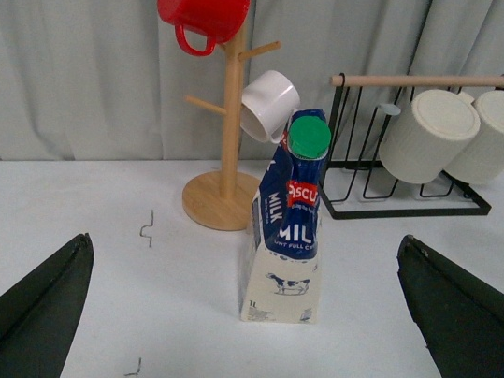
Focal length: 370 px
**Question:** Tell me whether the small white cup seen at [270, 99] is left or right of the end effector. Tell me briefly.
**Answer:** The small white cup seen at [270, 99] is positioned to the gripper's right.

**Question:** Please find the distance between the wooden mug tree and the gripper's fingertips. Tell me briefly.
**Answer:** The wooden mug tree lies roughly 418 mm from the fingertips.

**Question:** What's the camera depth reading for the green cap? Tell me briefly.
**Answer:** The depth of the green cap is 266 mm.

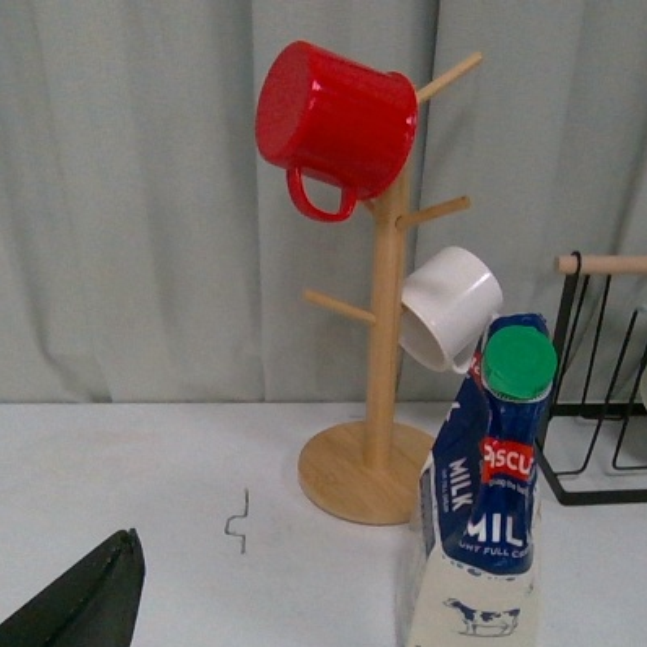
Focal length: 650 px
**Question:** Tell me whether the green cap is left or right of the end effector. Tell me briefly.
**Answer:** The green cap is positioned to the gripper's right.

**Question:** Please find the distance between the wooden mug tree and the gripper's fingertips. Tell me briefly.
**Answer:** The wooden mug tree lies roughly 415 mm from the fingertips.

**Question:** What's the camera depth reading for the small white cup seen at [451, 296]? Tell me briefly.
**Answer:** The depth of the small white cup seen at [451, 296] is 450 mm.

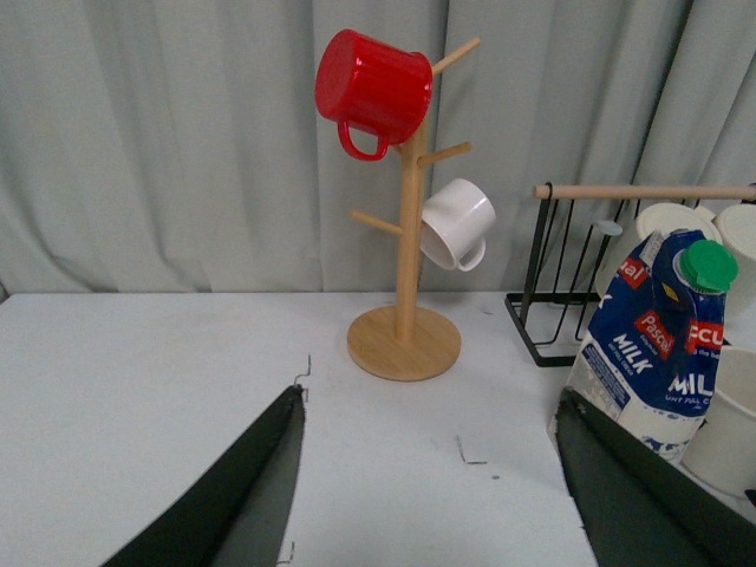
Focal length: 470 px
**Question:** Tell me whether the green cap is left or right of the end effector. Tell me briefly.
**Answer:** The green cap is positioned to the gripper's right.

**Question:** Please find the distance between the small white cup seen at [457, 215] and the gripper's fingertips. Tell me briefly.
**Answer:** The small white cup seen at [457, 215] lies roughly 367 mm from the fingertips.

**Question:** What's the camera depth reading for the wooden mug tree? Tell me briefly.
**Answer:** The depth of the wooden mug tree is 512 mm.

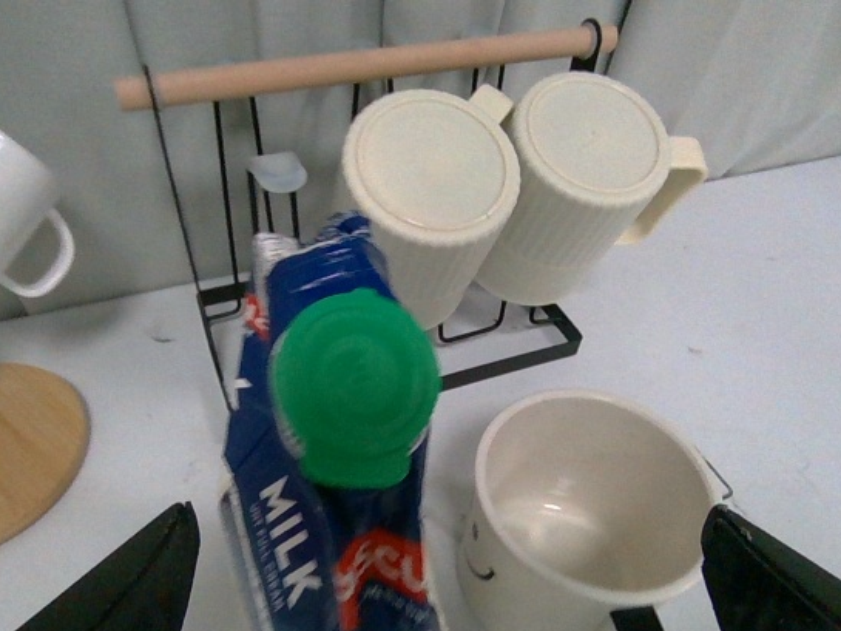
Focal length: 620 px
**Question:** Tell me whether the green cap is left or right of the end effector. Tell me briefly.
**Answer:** The green cap is positioned to the gripper's left.

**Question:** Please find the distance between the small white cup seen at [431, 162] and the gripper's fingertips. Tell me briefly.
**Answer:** The small white cup seen at [431, 162] lies roughly 186 mm from the fingertips.

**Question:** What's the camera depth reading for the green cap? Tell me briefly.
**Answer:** The depth of the green cap is 104 mm.

